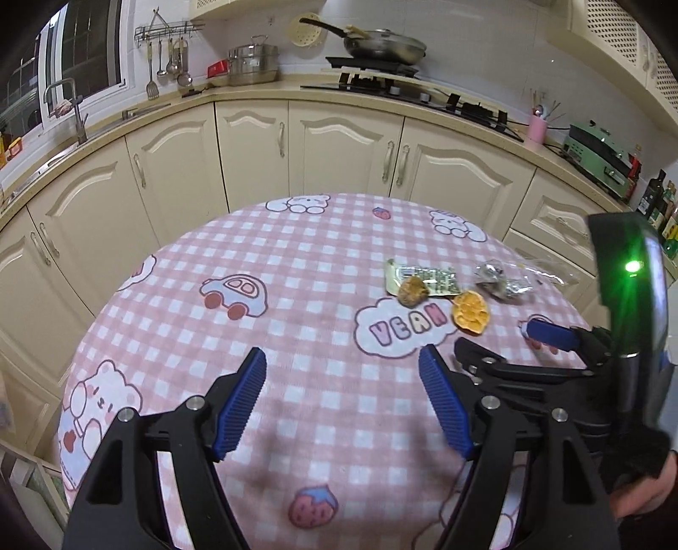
Q1. Hey, which is nearer the camera, the surface at x=364, y=502 or the surface at x=348, y=280?
A1. surface at x=364, y=502

Q2. how far away is the surface at x=274, y=384 from the camera in this shot
Measure in inches. Round it. Number only.
A2. 6

Q3. For this image, determine the depth of the surface at x=474, y=115. Measure in inches. Round it. Number only.
A3. 27

Q4. closer one? the surface at x=470, y=426 / the surface at x=261, y=202
A4. surface at x=470, y=426

Q5. Can you tell how far the surface at x=468, y=188 is from the camera, in inches? Round it. Number only.
A5. 26

